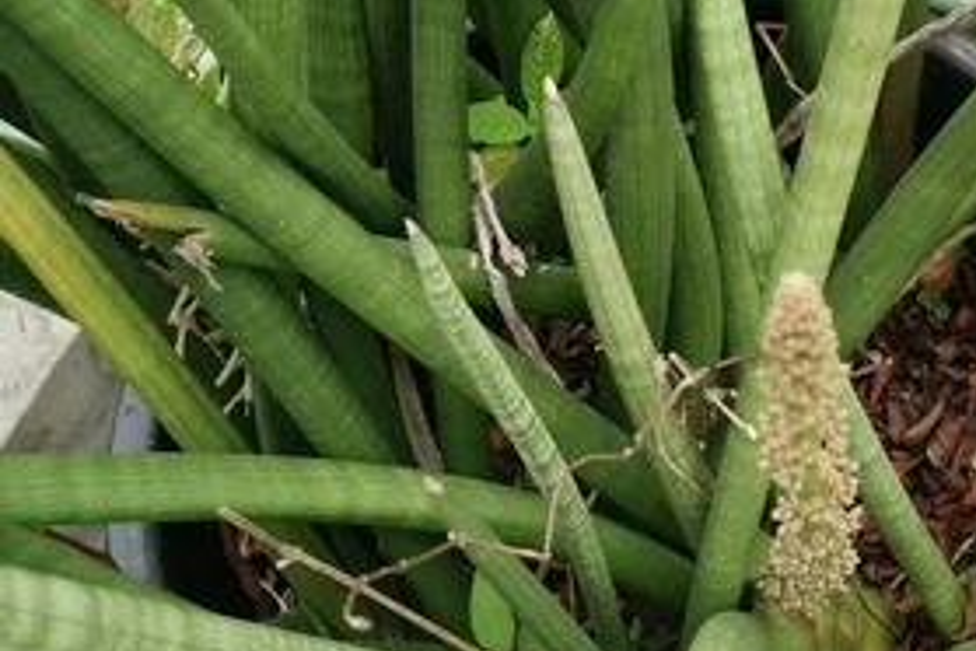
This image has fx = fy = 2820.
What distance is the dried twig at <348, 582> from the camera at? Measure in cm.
101.3 centimetres
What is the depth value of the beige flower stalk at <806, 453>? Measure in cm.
83.7 centimetres
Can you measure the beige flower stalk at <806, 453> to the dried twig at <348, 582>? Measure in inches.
9.8 inches
